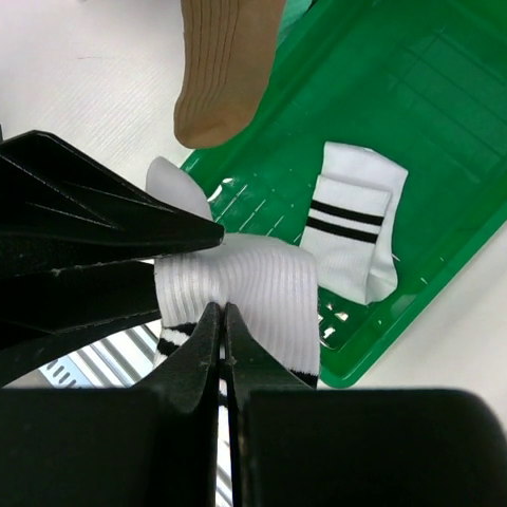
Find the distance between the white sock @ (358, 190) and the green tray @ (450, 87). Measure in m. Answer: The distance is about 0.136 metres.
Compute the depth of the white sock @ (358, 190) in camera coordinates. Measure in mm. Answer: 402 millimetres from the camera.
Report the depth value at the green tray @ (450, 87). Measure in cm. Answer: That's 40.0 centimetres.
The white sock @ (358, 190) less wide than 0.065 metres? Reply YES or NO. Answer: NO
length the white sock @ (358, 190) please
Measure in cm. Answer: Somewhere around 14.1 centimetres.
